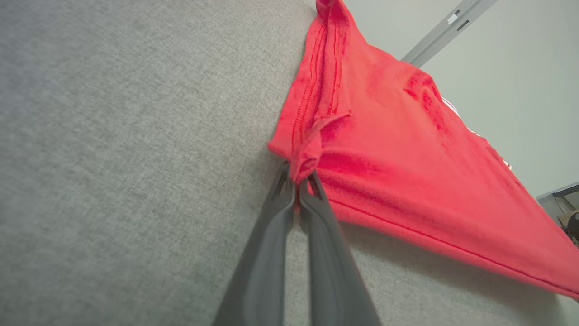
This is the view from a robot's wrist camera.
> Which one's further back, point [375, 181] or point [189, 300]?
Point [375, 181]
> Which one's further back, point [449, 217] or point [257, 170]?
Point [449, 217]
> Which one's further back, point [142, 83] or point [344, 159]?
Point [344, 159]
